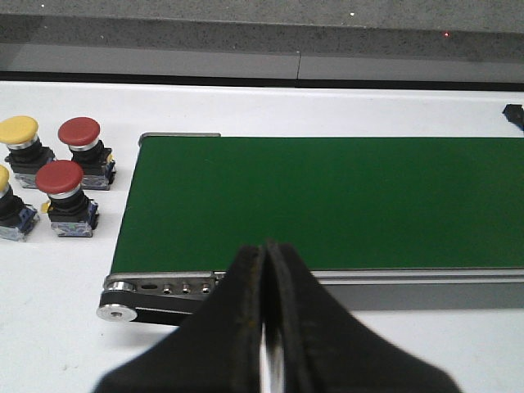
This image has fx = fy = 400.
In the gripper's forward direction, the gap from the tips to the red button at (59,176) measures 23.3 cm.
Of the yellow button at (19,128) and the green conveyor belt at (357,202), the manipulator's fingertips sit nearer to the green conveyor belt.
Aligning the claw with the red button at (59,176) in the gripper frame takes 17.1 cm to the left and 4.8 cm down.
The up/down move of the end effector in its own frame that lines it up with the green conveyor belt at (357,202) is 7.2 cm down.
